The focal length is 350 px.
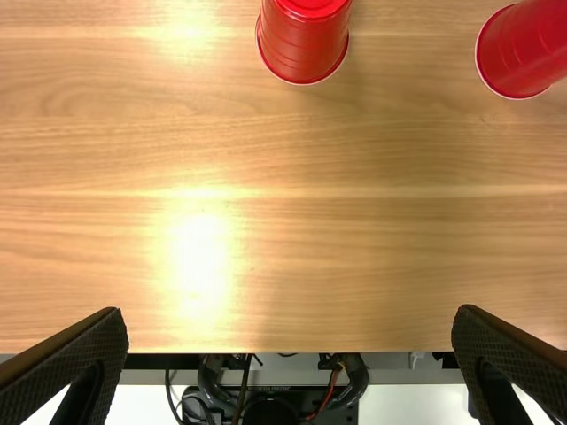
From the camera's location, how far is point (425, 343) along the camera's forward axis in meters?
0.39

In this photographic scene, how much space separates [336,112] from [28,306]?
39.3cm

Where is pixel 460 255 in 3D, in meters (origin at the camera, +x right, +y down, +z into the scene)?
(0.191, 0.049, 0.380)

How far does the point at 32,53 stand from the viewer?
13.65 inches

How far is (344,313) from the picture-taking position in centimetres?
38.3

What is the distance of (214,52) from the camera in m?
0.35

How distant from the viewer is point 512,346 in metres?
0.07

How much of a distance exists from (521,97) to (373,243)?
218 millimetres

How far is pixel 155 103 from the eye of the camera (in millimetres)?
355

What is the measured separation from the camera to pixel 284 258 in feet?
1.23

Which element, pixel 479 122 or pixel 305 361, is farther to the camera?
pixel 305 361

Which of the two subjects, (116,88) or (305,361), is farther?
(305,361)

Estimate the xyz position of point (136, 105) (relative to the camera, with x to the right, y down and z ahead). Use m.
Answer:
(-0.154, -0.108, 0.355)

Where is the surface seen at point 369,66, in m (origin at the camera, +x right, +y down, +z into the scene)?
(0.086, -0.149, 0.356)

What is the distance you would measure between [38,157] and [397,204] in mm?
381

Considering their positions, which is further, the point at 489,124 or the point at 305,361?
the point at 305,361

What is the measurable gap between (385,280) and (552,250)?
190 mm

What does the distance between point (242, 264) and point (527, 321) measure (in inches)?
12.96

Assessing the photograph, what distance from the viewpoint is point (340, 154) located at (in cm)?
36.5

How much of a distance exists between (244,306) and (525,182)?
1.100ft

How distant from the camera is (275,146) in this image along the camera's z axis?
0.36 meters
